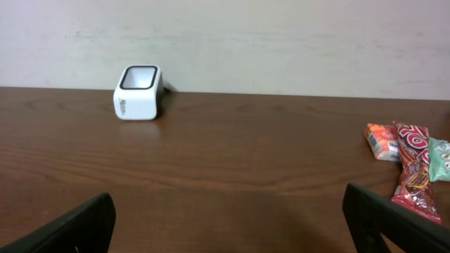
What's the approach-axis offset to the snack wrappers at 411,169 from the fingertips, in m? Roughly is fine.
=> about 0.20 metres
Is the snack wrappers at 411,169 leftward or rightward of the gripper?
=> right
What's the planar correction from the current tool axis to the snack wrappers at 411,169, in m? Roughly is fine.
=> 0.27 metres right / 0.12 metres down
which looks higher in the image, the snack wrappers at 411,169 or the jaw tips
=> the snack wrappers at 411,169
